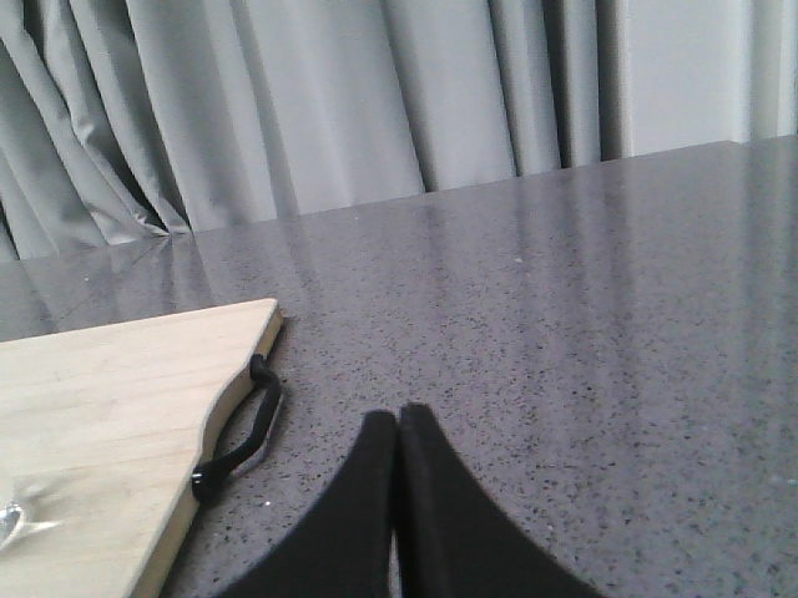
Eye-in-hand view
The end-effector-frame vertical offset from the gripper line to the black loop handle comes out to 9.9 cm down.
Lining my fingers up with the black loop handle takes a sideways move of 8.3 cm to the left.
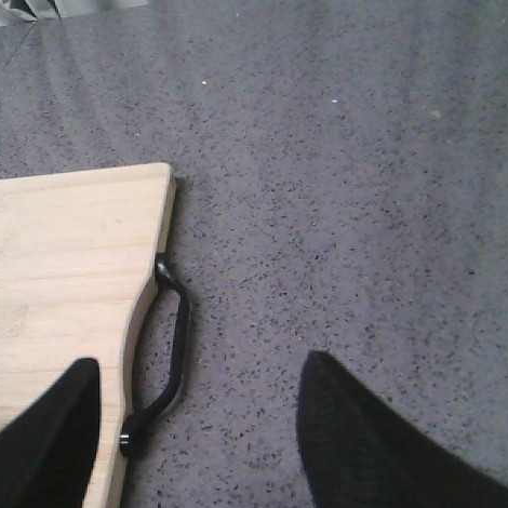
The end-effector-frame vertical offset from the gripper line to the black loop handle comes out to 8.3 cm down.
Lining my fingers up with the black loop handle takes a sideways move of 3.0 cm to the left.
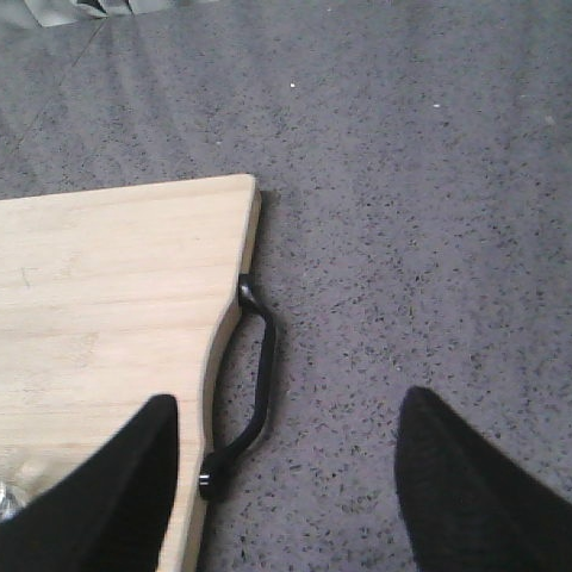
The end-effector-frame vertical offset from the gripper line to the black loop handle comes out to 8.2 cm down.
Lining my fingers up with the black loop handle takes a sideways move of 3.1 cm to the left.
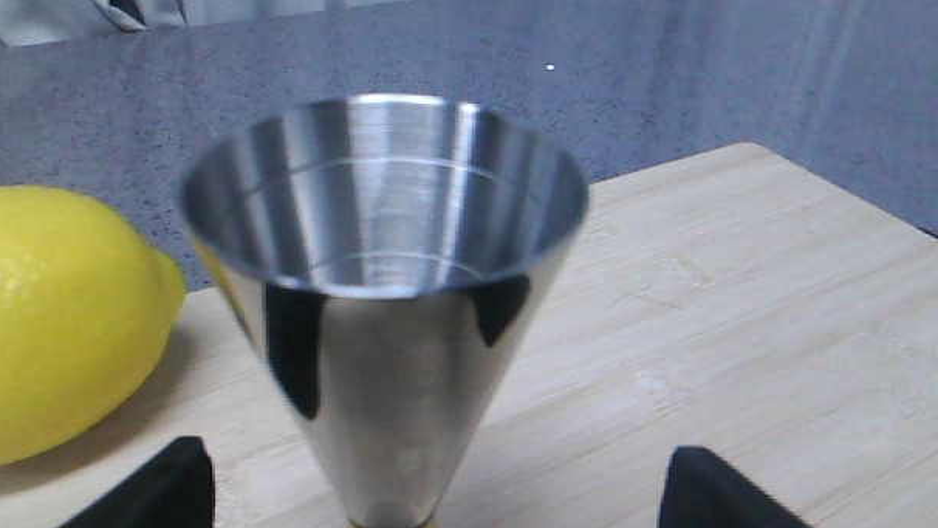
The end-effector-frame vertical offset from the gripper line to the lemon comes out to 0.6 cm up.
Lining my fingers up with the jigger takes a sideways move of 0.8 cm to the left.
